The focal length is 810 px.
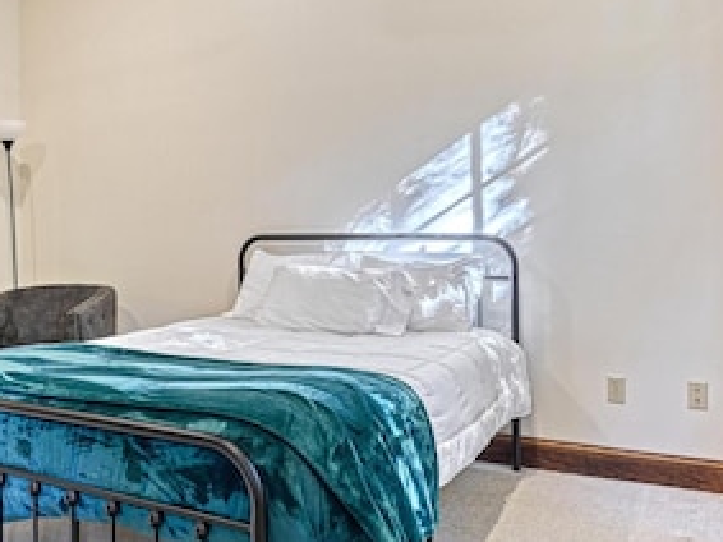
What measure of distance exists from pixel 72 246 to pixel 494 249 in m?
2.71

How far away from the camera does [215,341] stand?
325 cm

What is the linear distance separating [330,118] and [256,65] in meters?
0.56

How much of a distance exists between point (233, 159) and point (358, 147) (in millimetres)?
769

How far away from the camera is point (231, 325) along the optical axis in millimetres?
3725

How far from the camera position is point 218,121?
4443 mm

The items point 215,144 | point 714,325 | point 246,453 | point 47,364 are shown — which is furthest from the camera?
point 215,144

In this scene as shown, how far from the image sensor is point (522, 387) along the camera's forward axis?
3.57m

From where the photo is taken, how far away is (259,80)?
170 inches

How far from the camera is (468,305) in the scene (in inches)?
143

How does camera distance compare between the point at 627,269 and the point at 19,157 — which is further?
the point at 19,157

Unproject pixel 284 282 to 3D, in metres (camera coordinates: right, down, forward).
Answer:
(-0.37, 0.05, 3.79)

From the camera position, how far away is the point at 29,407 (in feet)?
7.03

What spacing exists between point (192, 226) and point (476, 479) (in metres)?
2.09

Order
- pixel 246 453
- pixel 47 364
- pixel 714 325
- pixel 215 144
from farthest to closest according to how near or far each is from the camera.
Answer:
1. pixel 215 144
2. pixel 714 325
3. pixel 47 364
4. pixel 246 453

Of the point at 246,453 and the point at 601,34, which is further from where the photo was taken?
the point at 601,34

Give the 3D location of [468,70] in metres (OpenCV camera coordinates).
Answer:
(0.49, -0.94, 3.83)

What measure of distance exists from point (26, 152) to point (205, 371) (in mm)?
3367

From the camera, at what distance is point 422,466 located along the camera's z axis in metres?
2.30

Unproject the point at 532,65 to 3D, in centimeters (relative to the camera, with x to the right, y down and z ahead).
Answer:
(76, -93, 371)

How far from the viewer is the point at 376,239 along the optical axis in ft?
13.2

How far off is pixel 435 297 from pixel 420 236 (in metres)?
0.44
